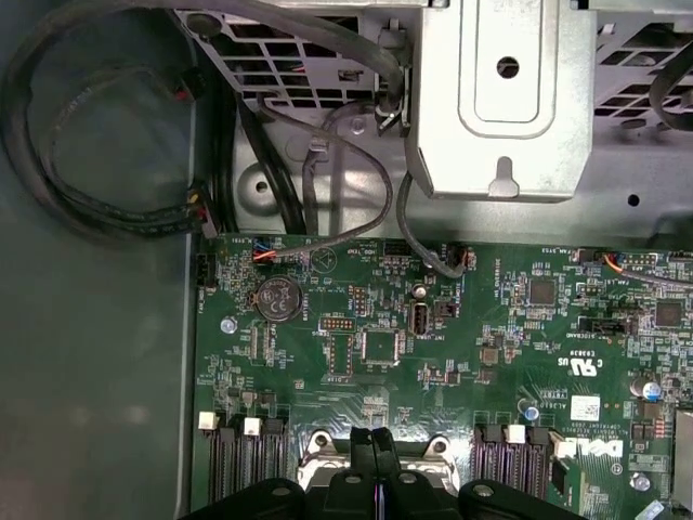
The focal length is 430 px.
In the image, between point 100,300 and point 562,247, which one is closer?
point 100,300

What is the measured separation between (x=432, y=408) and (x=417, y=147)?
130mm

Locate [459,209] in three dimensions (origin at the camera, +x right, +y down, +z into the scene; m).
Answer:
(0.056, -0.028, 0.213)

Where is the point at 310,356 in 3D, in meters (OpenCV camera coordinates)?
(-0.017, 0.043, 0.203)

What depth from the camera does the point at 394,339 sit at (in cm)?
20.2

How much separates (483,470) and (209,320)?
147 millimetres

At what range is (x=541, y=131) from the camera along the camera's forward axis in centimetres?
11.8

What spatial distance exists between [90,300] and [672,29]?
0.195m

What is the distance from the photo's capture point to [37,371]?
11.0cm

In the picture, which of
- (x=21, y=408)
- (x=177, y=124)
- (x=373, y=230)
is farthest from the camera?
(x=373, y=230)

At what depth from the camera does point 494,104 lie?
0.387 ft

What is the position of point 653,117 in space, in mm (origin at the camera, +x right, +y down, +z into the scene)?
(145, -70, 200)

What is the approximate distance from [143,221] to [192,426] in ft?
0.368

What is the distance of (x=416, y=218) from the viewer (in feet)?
0.701

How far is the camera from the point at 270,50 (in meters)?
0.152

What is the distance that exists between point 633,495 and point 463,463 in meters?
0.080

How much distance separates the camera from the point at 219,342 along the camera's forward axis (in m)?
0.205

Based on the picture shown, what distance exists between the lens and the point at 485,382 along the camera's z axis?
0.200 metres

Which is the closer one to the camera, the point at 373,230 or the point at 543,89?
the point at 543,89

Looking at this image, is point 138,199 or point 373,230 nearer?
point 138,199

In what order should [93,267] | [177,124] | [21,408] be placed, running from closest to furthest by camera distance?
[21,408]
[93,267]
[177,124]

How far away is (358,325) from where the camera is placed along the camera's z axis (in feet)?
0.664

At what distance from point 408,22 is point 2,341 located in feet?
0.451
